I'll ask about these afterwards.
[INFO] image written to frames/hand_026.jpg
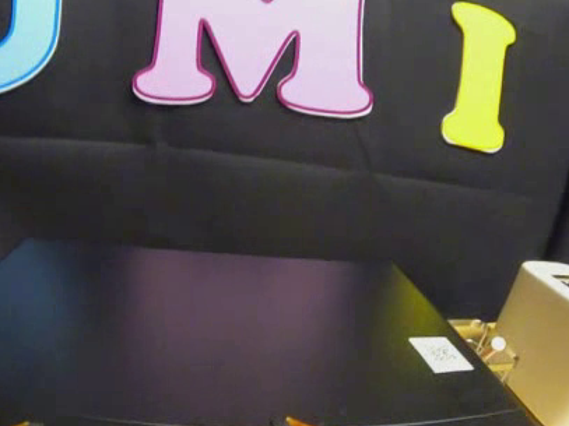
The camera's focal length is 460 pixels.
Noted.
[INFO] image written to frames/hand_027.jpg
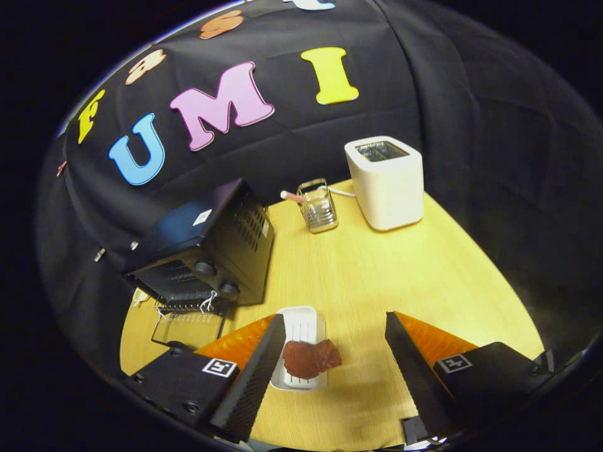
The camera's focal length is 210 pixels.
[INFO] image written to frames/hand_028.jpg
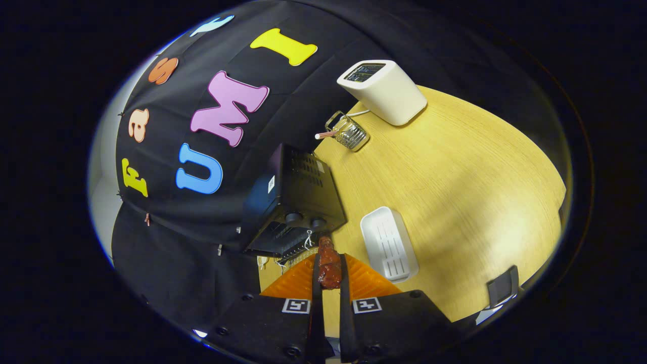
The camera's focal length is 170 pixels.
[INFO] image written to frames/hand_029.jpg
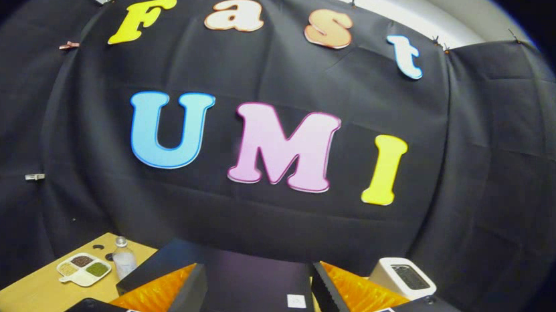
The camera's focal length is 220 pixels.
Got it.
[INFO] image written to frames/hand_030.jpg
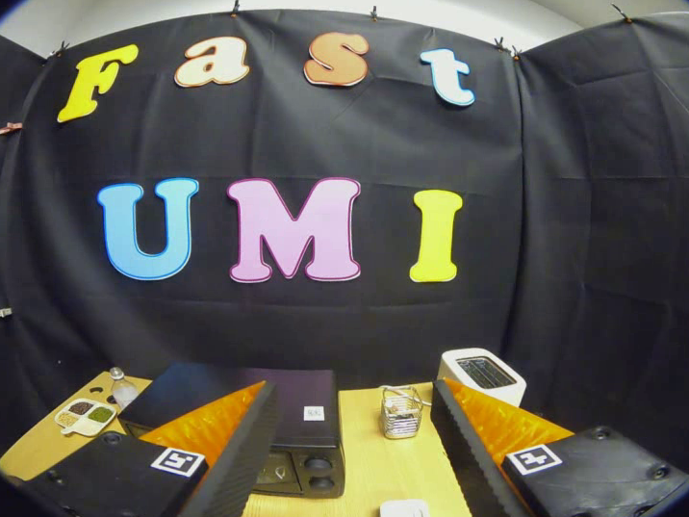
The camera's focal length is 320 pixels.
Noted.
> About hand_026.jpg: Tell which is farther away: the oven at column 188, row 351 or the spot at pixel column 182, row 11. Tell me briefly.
It's the spot at pixel column 182, row 11.
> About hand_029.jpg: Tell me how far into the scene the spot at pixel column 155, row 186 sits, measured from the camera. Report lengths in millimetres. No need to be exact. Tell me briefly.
It's about 708 millimetres away.
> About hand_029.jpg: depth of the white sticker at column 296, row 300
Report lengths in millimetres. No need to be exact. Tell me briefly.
It's about 286 millimetres away.
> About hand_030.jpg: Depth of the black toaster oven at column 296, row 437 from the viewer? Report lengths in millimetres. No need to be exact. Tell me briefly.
It's about 336 millimetres away.
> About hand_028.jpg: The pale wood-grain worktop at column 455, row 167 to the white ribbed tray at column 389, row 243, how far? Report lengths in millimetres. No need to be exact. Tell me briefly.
Around 201 millimetres, point to point.
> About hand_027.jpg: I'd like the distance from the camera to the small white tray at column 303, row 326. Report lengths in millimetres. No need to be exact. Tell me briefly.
It's 268 millimetres away.
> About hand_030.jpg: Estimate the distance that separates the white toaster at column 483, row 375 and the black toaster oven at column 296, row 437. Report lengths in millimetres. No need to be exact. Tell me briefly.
Looks like 371 millimetres.
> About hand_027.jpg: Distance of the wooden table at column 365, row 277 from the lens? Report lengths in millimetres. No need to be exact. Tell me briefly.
Estimated at 331 millimetres.
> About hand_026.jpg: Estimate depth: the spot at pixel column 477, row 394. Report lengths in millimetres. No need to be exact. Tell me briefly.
It's 205 millimetres away.
